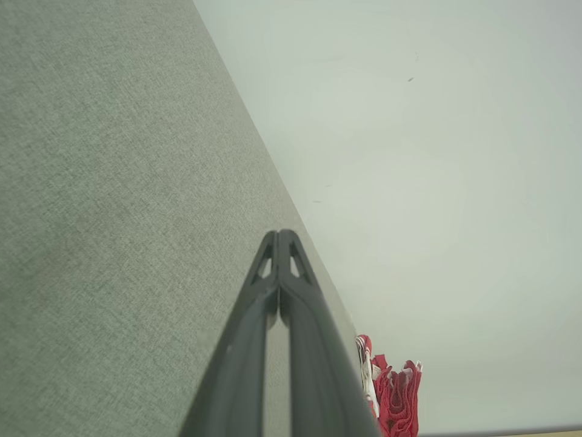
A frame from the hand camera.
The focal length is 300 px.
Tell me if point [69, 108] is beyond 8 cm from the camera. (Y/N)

Y.

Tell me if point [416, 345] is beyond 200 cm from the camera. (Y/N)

N.

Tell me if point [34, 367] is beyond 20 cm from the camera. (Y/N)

N.

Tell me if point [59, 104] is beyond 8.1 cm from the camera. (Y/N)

Y.

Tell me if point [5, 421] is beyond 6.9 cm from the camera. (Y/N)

Y.

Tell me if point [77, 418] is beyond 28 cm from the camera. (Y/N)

N.

